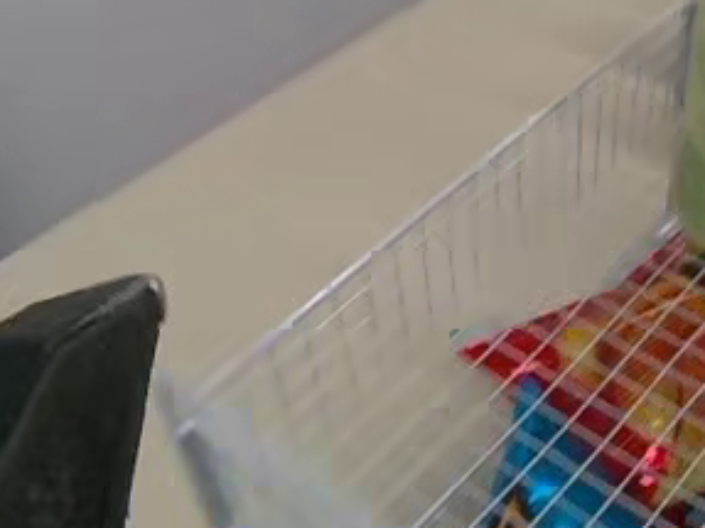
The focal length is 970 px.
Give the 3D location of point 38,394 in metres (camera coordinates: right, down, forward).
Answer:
(-0.023, 0.009, 0.073)

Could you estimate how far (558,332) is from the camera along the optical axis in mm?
384

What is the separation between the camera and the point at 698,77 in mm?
283

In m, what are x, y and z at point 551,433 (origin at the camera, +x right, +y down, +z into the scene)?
(0.073, 0.062, 0.352)

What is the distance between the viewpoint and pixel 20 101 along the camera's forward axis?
74.7 cm

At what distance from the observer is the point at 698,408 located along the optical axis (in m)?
0.357

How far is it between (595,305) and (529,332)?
0.030 metres

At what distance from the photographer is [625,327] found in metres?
0.378

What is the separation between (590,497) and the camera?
0.324 metres

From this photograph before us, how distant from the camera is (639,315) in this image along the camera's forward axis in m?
0.378

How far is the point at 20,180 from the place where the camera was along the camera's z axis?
2.550 ft

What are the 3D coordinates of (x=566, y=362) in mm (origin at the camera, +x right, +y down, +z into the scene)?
(83, 38, 372)

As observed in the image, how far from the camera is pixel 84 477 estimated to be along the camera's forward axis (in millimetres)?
80

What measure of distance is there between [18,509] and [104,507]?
0.056 ft
